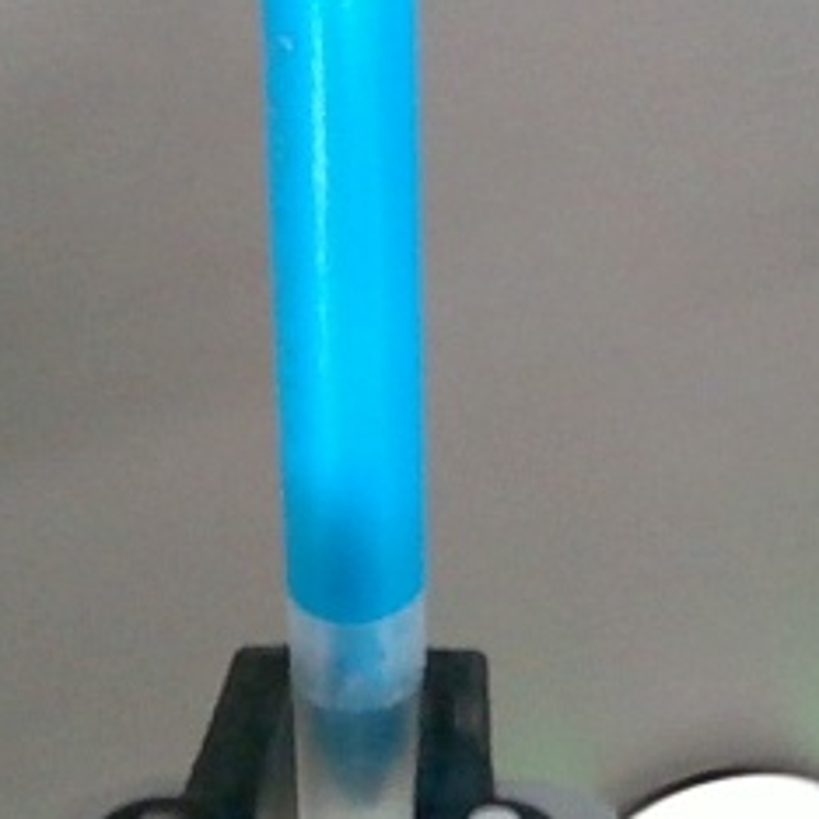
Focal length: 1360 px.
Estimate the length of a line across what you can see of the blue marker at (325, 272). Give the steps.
Actual span ≈ 1.4 cm
Opposite edges: (273, 274), (417, 271)
Span in pixels = √((417 − 273)² + (274 − 271)²) = 144 px
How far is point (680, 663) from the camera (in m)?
0.65
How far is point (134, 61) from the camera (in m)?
0.48
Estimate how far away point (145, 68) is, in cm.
48.2
